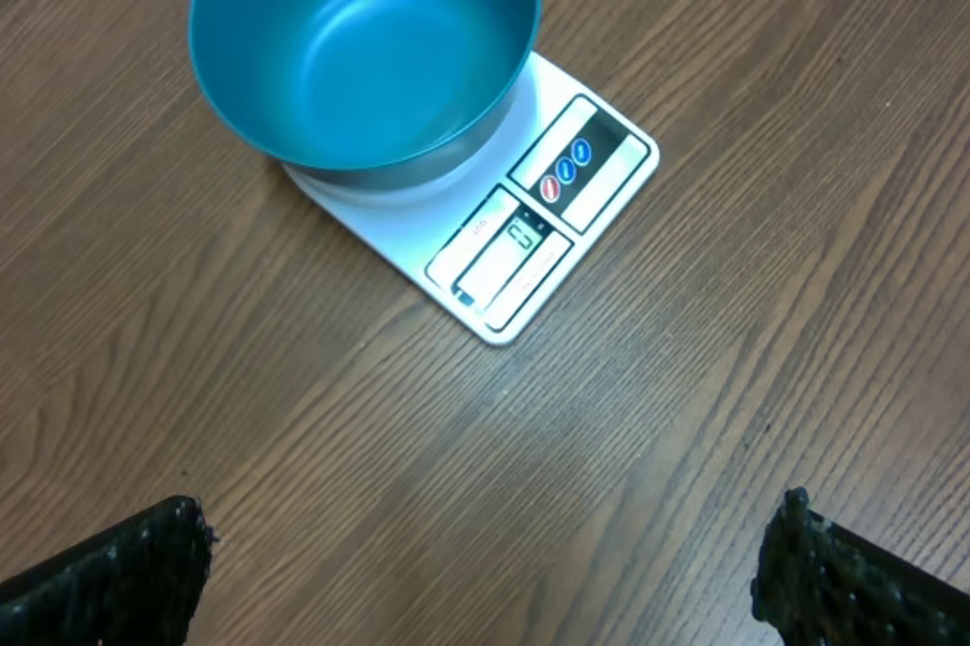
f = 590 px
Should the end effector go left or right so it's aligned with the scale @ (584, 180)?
right
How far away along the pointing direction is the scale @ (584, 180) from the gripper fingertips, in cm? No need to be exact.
26
